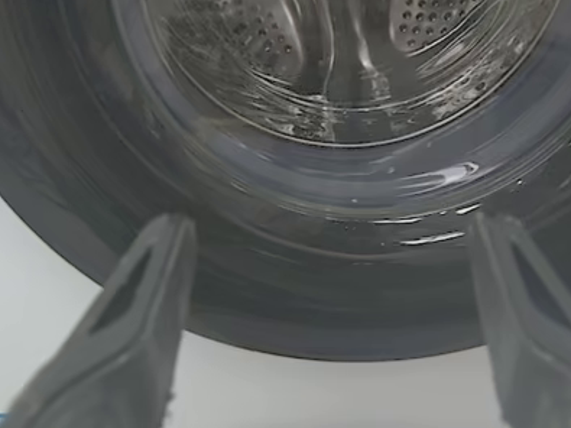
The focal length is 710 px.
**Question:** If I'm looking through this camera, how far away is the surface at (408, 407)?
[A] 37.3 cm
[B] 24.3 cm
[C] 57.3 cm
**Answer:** C

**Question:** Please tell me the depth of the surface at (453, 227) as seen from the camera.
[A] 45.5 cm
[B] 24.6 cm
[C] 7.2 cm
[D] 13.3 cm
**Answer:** A

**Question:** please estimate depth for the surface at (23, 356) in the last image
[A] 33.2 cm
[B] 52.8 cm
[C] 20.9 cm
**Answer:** B

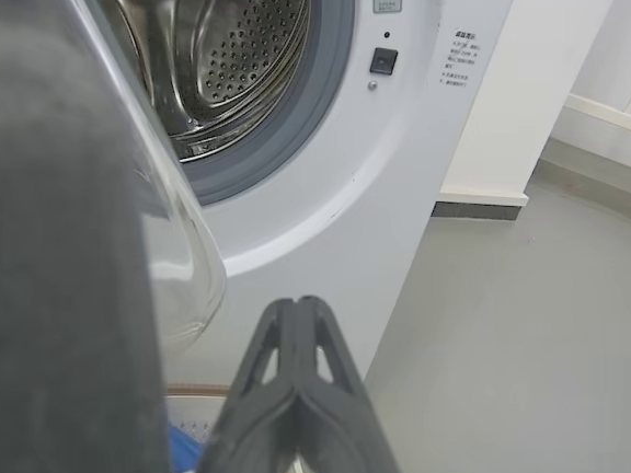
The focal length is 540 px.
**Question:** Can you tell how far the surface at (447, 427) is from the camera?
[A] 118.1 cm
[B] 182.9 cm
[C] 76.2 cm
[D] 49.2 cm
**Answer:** C

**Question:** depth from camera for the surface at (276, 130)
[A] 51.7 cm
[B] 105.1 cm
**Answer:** A

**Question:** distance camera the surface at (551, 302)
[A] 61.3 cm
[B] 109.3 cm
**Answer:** B

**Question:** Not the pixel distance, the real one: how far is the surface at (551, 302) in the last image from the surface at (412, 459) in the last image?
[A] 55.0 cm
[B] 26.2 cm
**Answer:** A

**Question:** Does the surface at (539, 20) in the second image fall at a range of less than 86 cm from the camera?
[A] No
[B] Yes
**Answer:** A

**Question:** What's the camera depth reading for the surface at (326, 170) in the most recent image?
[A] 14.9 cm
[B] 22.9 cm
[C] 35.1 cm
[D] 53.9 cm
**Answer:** D

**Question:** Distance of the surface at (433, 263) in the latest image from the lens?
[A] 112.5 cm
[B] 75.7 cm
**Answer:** A

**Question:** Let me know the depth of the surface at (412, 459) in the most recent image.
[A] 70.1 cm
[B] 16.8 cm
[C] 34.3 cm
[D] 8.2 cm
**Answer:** A

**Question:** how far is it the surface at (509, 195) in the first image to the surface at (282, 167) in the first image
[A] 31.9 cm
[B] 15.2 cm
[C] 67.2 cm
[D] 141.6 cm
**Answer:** B

